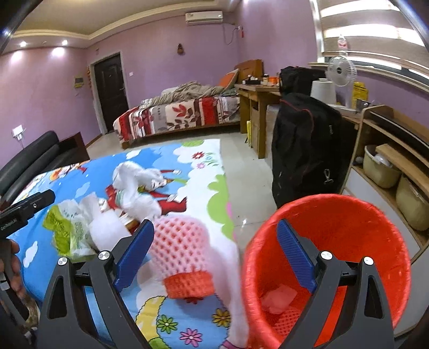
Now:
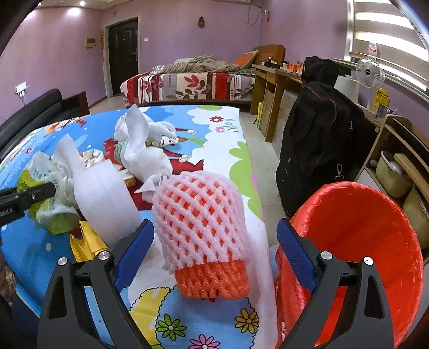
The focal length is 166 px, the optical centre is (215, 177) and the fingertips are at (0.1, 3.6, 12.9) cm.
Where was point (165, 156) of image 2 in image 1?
[153, 200]
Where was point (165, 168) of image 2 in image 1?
[155, 210]
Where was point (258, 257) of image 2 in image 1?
[229, 269]
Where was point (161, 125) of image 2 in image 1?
[149, 172]
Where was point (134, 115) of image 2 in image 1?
[124, 172]
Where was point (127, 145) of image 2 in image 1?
[124, 195]
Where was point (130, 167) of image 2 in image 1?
[129, 211]
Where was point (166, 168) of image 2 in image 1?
[156, 210]
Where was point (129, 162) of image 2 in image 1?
[127, 208]
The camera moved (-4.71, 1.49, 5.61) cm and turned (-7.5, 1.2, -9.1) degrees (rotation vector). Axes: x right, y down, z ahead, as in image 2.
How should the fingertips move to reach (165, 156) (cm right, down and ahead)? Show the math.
Same point in image 1: (153, 200)
Lens distortion: too large to triangulate
Depth by eye ≈ 20.8 cm
Right of the camera ≈ -6.7 cm
Down from the camera ≈ -2.8 cm
From the fingertips = (right, down, depth) - fingertips = (-6.7, -2.8, 20.8) - (0.1, 3.6, 12.9) = (-6.8, -6.4, 7.9) cm
If I closed now, would that point be between the fingertips? no
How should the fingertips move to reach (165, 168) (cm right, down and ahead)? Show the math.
Same point in image 1: (155, 210)
Lens distortion: too large to triangulate
Depth by eye ≈ 20.6 cm
Right of the camera ≈ -6.5 cm
Down from the camera ≈ -1.1 cm
From the fingertips = (right, down, depth) - fingertips = (-6.5, -1.1, 20.6) - (0.1, 3.6, 12.9) = (-6.6, -4.7, 7.7) cm
If I closed now, would that point be between the fingertips? no
